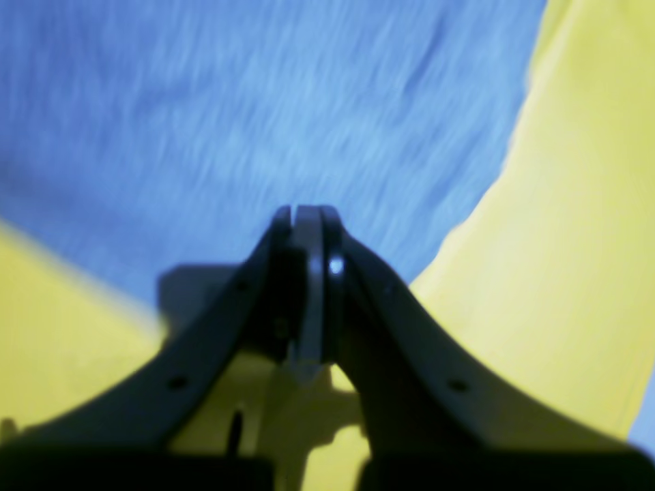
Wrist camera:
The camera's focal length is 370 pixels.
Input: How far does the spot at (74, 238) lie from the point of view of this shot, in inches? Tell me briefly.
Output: 4.9 inches, roughly.
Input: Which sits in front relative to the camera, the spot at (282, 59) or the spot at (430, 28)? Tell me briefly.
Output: The spot at (282, 59) is in front.
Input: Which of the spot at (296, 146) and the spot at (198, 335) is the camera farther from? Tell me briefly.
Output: The spot at (296, 146) lies farther out.
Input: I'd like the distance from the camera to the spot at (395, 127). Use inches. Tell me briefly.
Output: Depth: 6.8 inches.
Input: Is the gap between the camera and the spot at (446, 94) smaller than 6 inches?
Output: no
